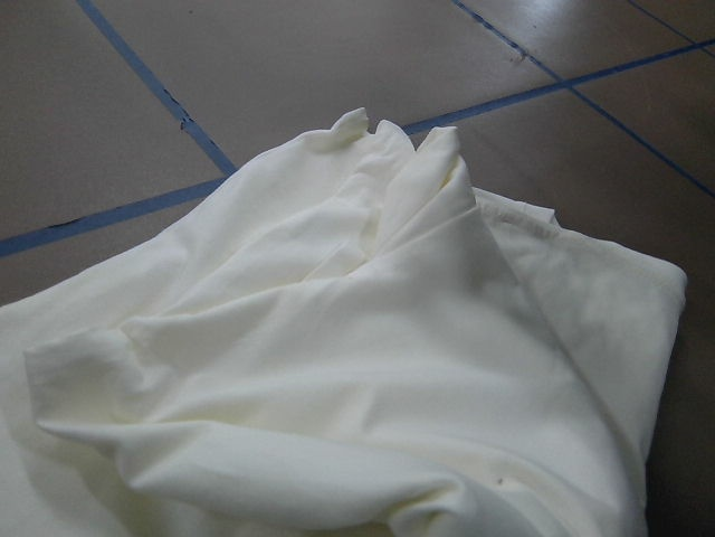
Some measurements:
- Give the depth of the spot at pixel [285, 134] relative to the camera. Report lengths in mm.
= 352
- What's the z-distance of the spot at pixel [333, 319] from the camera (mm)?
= 242
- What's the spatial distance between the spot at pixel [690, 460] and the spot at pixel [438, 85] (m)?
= 0.340
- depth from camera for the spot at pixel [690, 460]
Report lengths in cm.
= 27.1
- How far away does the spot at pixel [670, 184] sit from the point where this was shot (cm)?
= 46.6
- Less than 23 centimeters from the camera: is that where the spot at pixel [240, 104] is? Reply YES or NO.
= NO
